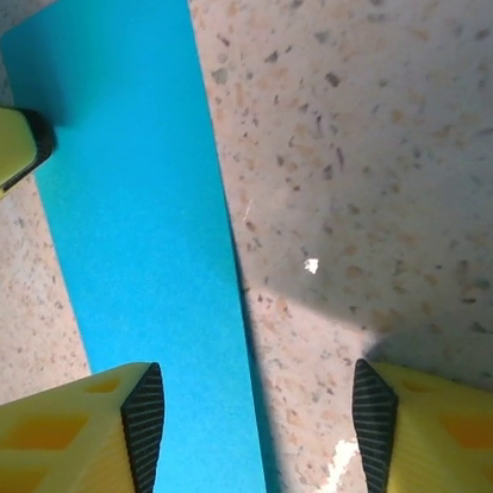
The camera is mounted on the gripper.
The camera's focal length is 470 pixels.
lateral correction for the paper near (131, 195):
Left.
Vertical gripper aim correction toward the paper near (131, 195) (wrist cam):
Up.
